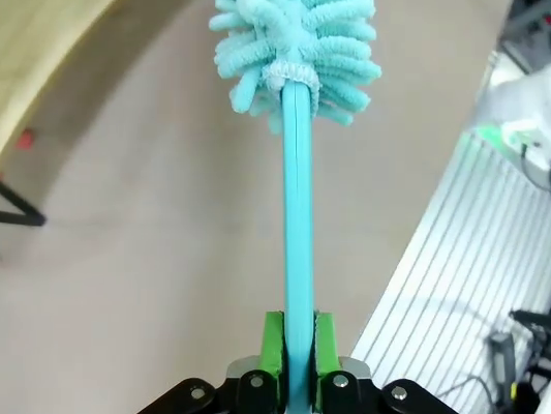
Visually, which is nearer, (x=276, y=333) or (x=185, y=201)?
(x=276, y=333)

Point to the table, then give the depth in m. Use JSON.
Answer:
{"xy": [156, 286], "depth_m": 0.397}

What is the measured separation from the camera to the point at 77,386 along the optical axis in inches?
14.39

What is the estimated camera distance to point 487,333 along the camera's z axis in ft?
2.107

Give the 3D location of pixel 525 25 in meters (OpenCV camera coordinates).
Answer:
(1.254, -0.954, 1.453)

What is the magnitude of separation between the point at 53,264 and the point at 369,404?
396mm

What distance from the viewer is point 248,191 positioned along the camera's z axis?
1.403ft

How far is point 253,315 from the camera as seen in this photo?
41.6 cm

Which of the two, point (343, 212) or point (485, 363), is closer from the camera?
point (343, 212)

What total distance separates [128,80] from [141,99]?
3.2 centimetres

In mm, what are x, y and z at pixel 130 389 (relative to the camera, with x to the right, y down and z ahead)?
(-171, 209, 379)

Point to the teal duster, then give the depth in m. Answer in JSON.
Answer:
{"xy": [299, 181], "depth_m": 0.123}

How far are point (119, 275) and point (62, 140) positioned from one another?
17.3 centimetres

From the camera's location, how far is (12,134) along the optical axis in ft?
0.767

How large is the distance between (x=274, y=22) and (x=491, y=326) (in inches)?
29.37

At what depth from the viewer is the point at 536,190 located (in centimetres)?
69.9

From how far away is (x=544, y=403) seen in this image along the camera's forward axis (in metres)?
0.554

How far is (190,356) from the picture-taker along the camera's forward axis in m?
0.398

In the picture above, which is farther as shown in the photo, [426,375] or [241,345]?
[426,375]
